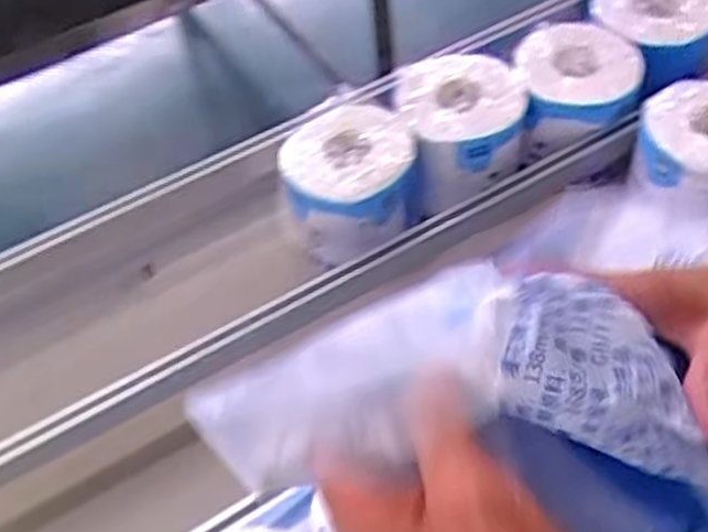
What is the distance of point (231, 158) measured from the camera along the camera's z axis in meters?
0.783

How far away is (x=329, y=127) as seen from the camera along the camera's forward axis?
0.778m

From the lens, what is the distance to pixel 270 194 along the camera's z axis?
2.959 feet

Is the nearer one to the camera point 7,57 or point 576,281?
point 576,281

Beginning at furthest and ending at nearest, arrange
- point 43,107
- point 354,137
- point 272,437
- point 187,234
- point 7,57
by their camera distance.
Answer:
point 43,107
point 7,57
point 187,234
point 354,137
point 272,437

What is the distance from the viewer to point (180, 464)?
2.204 feet

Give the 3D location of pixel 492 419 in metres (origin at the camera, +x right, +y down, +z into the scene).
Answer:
(0.049, 0.054, 0.296)

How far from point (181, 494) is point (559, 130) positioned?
47.7cm

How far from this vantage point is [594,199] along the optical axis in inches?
22.02

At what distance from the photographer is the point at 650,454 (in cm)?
31.4

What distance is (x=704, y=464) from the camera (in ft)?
1.051

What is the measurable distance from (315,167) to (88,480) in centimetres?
32.6

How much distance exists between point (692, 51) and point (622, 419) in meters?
0.611

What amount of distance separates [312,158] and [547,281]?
0.456m

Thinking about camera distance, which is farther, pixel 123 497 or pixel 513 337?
pixel 123 497

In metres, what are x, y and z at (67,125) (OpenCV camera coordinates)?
(-0.947, -0.464, 2.803)

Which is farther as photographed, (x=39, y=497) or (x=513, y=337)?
(x=39, y=497)

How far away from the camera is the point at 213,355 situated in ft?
2.159

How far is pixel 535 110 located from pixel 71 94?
7.654ft

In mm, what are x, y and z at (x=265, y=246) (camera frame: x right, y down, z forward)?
(-89, -20, 847)

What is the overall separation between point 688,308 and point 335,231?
0.407m

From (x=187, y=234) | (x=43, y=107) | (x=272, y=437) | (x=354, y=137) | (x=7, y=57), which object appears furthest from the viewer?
(x=43, y=107)

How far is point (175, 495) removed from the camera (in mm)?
665
